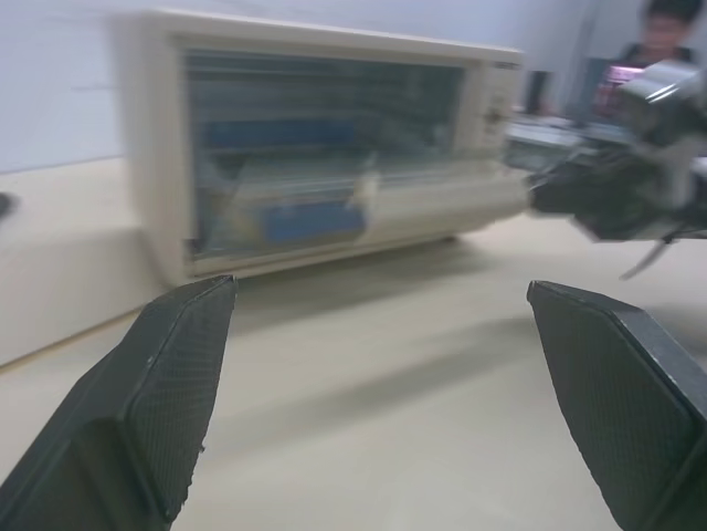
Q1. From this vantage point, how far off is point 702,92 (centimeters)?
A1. 22.8

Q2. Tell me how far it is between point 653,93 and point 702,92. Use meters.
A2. 0.023

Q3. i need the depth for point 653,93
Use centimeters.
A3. 23.3

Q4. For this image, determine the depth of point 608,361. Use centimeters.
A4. 7.3

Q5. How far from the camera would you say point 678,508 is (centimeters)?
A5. 5.9

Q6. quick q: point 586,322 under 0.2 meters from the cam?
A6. yep

